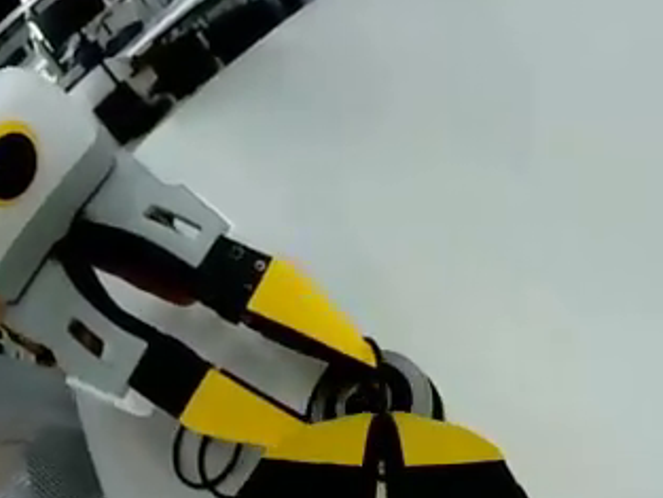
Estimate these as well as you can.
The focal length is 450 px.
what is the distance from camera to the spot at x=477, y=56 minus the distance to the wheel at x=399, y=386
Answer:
13.9 centimeters.
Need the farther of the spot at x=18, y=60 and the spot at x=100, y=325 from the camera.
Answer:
The spot at x=18, y=60.
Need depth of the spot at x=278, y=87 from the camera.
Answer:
41.3 centimeters.
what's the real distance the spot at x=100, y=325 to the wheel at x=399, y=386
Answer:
10.2 centimeters.
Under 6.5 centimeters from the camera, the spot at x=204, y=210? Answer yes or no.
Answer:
No.
